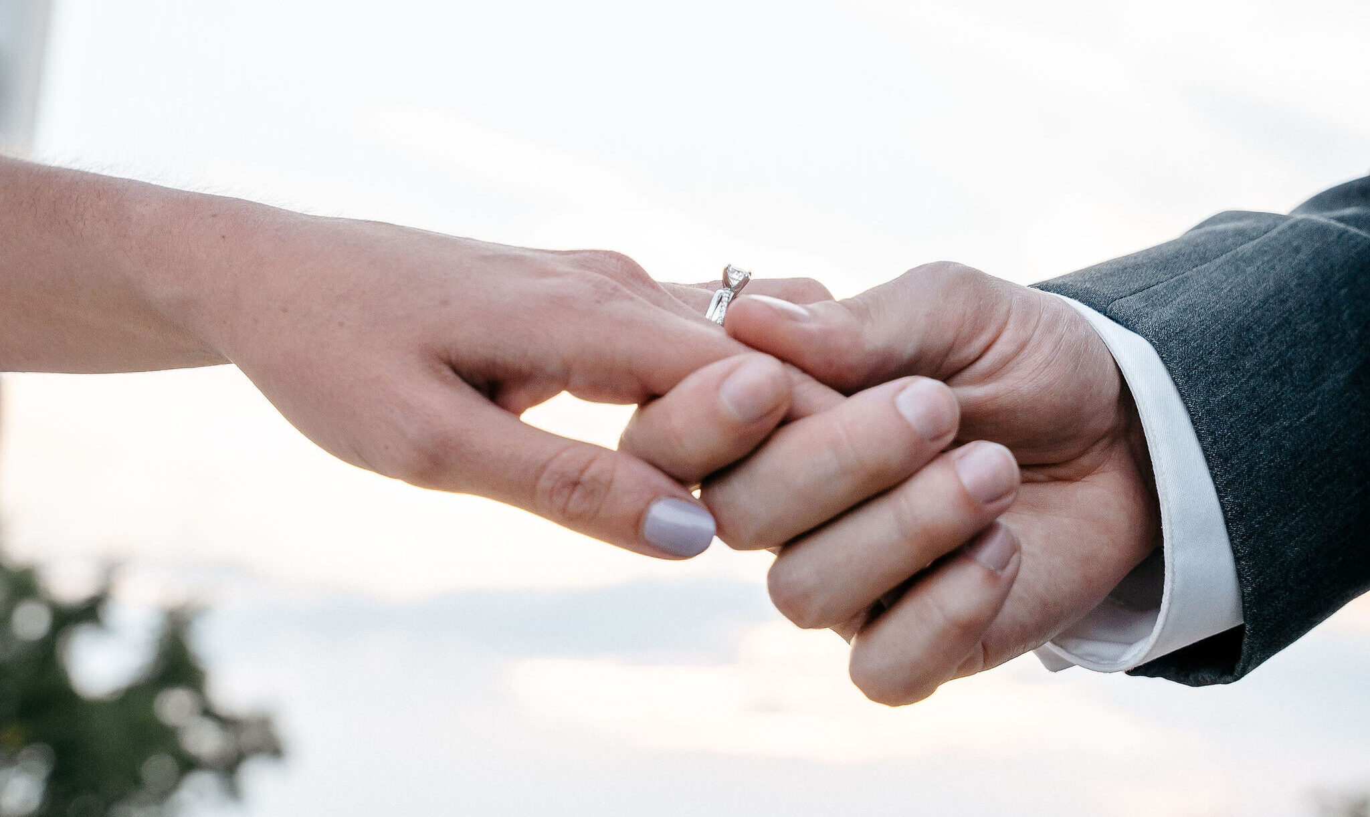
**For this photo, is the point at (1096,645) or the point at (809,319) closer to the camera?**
the point at (809,319)

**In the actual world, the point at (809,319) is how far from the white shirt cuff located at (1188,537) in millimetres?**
92 millimeters

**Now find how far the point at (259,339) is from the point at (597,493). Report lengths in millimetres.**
66 millimeters

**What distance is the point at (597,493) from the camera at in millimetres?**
250 millimeters

